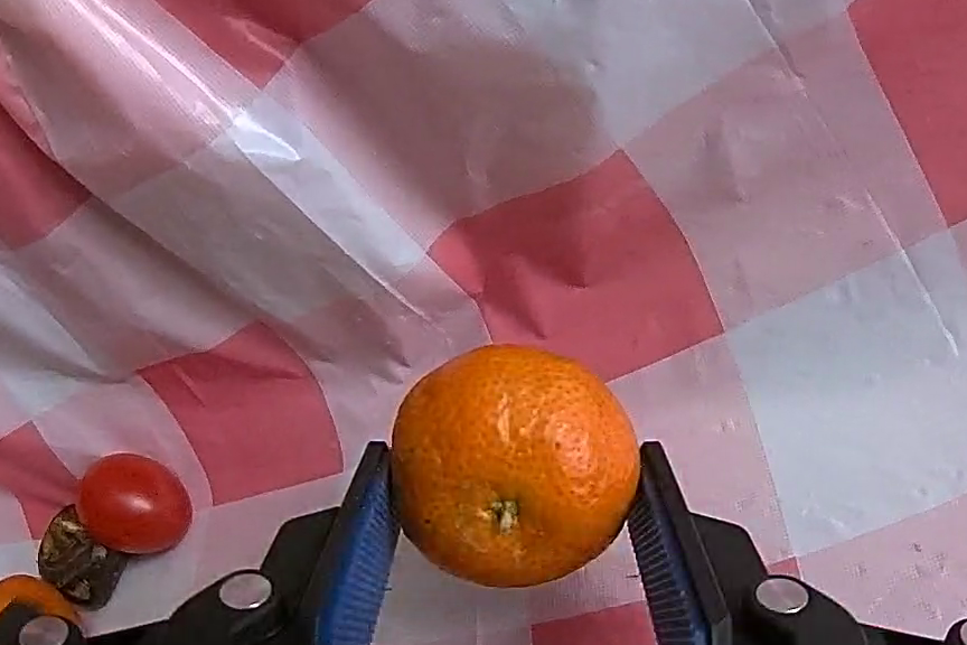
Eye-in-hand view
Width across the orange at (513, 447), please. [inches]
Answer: 1.6
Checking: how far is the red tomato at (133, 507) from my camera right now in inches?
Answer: 7.5
